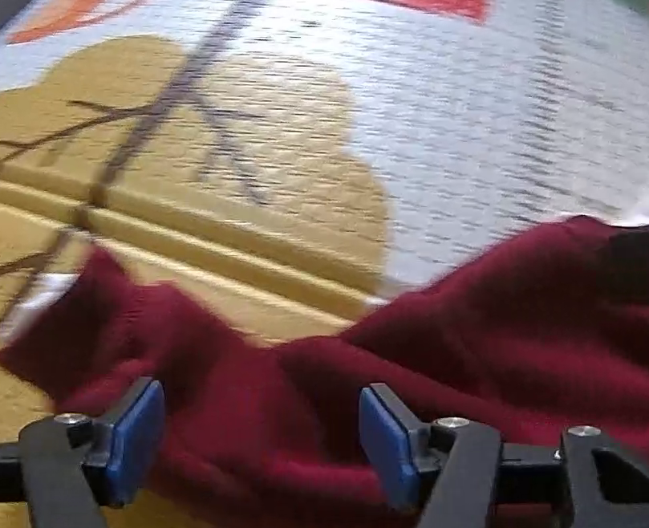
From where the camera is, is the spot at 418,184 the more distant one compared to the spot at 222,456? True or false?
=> true
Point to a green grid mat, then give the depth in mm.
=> This image doesn't seem to have a green grid mat in it.
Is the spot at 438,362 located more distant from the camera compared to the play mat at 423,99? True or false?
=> false
